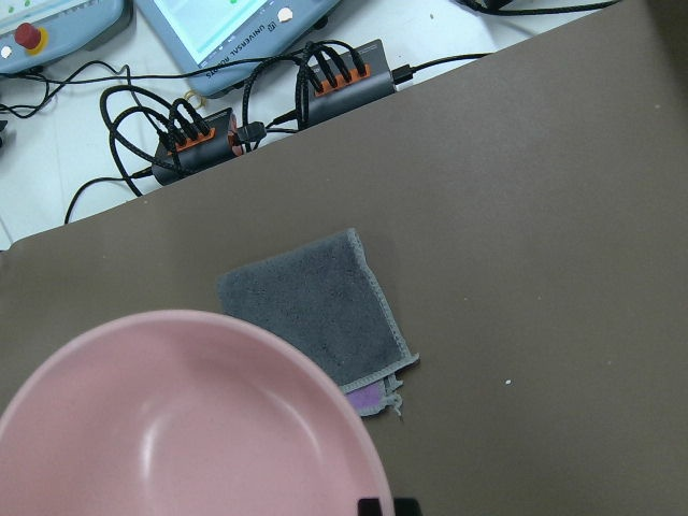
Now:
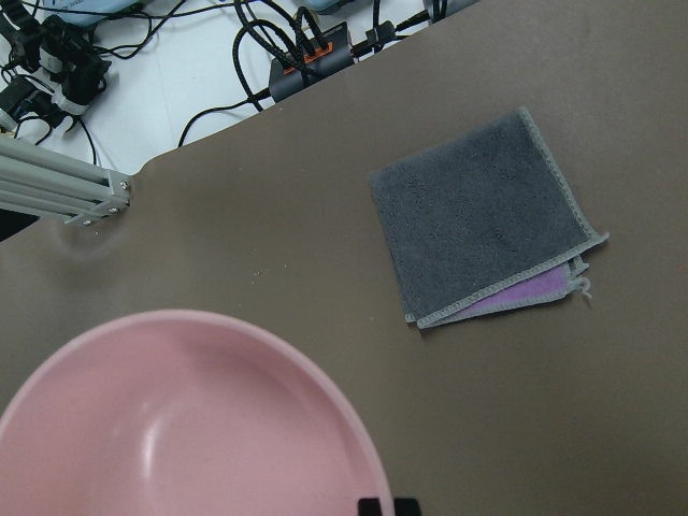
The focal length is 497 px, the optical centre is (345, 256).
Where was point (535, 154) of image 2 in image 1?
[360, 274]
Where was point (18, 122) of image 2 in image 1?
out of view
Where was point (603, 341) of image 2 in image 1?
[411, 455]
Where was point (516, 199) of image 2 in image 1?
[343, 315]
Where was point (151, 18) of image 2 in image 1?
[48, 82]
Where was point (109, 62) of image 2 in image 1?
[5, 122]
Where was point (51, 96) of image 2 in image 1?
out of view
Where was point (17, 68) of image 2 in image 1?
out of view
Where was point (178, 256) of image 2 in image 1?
[39, 339]
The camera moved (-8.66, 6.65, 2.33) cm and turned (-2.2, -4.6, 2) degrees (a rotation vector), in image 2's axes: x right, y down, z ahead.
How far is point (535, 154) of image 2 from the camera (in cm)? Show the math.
Same point in image 1: (360, 274)
Lens distortion: small
With the camera's turn undone = (360, 274) rotated by (2.2, 4.6, -2) degrees = (400, 254)
Parallax in x = 400 − 535 = -135 px
Pixels from centre = 400 − 345 = 55 px
Depth = (focal length × move right − pixels from centre × move ahead) ÷ parallax = (497 × (-8.66) − 55 × 2.33) ÷ (-135) = (-4304.02 − 128.15) ÷ (-135) = -4432.17 ÷ (-135) = 32.8 cm
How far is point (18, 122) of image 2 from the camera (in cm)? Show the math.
Same point in image 1: out of view, so can't triangulate
Depth by eye ≈ 65.5 cm
